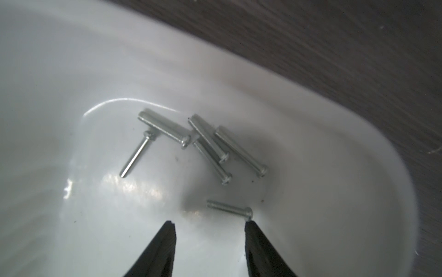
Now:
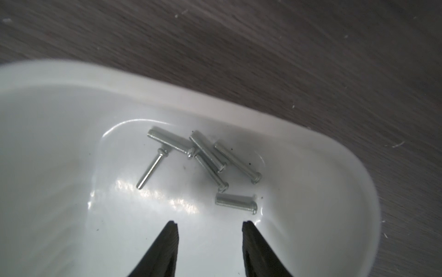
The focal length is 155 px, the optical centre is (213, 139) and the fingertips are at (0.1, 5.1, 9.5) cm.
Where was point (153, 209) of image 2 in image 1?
[139, 204]
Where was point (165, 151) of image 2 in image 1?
[152, 135]
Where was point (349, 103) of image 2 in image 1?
[381, 102]
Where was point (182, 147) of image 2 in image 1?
[176, 134]
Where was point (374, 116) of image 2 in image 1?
[409, 117]
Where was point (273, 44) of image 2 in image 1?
[300, 33]
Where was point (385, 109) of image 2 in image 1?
[421, 110]
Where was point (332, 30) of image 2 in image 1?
[367, 20]
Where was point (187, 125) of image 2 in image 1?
[185, 110]
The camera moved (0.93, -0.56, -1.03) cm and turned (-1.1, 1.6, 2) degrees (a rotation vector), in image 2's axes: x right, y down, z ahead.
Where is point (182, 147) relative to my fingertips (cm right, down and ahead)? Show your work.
Match in image 1: (176, 134)
Lens distortion: small, but non-square pixels can throw off triangulation
Depth ≈ 11.2 cm
Right of the camera = (x − centre x) × depth ÷ focal length = (182 − 213) × 11.2 ÷ 155 = -2.2 cm
Down from the camera = (y − centre y) × depth ÷ focal length = (147 − 139) × 11.2 ÷ 155 = 0.6 cm
Offset = (right, down, depth) − fingertips = (-2.2, 0.6, 11.2) − (0.1, 5.1, 9.5) = (-2.3, -4.5, 1.7) cm
Between the fingers? no
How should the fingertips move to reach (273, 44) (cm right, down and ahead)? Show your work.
Match in image 1: (300, 33)
Lens distortion: small
Corrected for the turn = (300, 33) rotated by (1.1, -1.6, -2) degrees = (292, 27)
Parallax in x = 292 − 273 = 19 px
Pixels from centre = 292 − 213 = 79 px
Depth = (focal length × move right − pixels from centre × move ahead) ÷ parallax = (155 × 0.93 − 79 × (-1.03)) ÷ 19 = (144.15 − (-81.37)) ÷ 19 = 225.52 ÷ 19 = 11.9 cm
Right of the camera ≈ 4.6 cm
Down from the camera ≈ -6.9 cm
Offset = (right, down, depth) − fingertips = (4.6, -6.9, 11.9) − (0.1, 5.1, 9.5) = (4.5, -12.0, 2.4) cm
Between the fingers? no
